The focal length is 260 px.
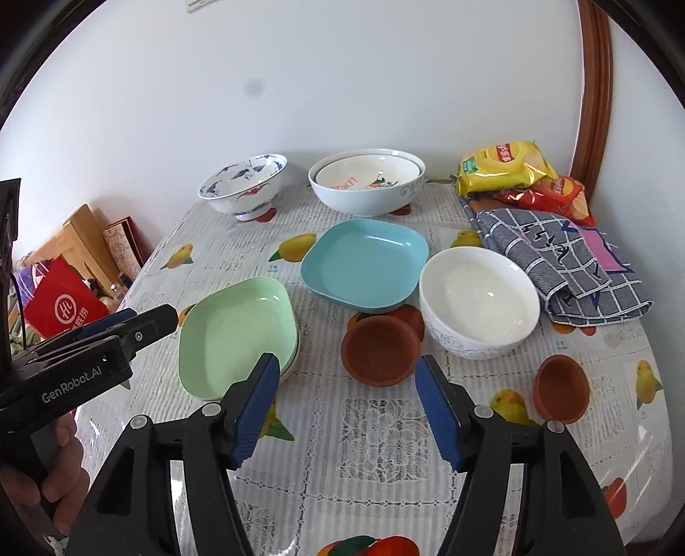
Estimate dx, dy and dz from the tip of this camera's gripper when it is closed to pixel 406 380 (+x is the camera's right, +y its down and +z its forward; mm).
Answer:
(55, 48, 110)

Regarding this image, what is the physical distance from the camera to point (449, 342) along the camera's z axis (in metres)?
0.209

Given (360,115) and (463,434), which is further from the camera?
(360,115)

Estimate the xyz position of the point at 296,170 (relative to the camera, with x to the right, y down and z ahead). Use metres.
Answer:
(-0.114, -0.268, 0.531)

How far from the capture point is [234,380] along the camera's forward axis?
24.9cm

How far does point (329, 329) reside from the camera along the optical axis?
28.8cm

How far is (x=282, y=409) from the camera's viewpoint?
23.1cm

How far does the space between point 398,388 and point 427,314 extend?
7.6 centimetres

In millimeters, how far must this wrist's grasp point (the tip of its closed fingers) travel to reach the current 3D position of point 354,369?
101

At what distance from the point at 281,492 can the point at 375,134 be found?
58.5 centimetres

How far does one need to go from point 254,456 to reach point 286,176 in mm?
538

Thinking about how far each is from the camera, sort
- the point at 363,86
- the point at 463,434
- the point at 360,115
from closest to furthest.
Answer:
1. the point at 463,434
2. the point at 363,86
3. the point at 360,115

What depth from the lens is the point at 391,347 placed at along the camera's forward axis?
245 mm

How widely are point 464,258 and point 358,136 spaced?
14.28 inches

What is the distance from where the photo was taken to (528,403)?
0.199m

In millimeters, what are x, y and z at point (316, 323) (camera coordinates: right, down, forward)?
(-35, 36, 294)

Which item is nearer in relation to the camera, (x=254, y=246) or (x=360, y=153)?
(x=254, y=246)

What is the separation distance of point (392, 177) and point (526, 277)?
0.328m

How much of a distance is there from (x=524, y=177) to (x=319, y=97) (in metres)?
0.405

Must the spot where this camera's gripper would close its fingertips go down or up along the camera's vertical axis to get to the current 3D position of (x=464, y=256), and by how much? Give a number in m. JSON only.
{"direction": "up", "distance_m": 0.074}

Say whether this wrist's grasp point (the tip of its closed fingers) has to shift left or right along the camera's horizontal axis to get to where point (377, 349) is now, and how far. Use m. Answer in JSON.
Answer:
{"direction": "right", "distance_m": 0.028}

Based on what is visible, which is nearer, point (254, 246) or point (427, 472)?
point (427, 472)

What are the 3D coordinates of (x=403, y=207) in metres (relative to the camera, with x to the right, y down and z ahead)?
(0.096, -0.145, 0.432)

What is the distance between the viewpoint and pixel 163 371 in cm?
26.7

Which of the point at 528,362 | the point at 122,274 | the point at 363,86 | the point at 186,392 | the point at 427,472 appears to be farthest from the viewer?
the point at 122,274

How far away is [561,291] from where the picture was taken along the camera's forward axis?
24.7 cm

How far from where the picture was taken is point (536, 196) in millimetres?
355
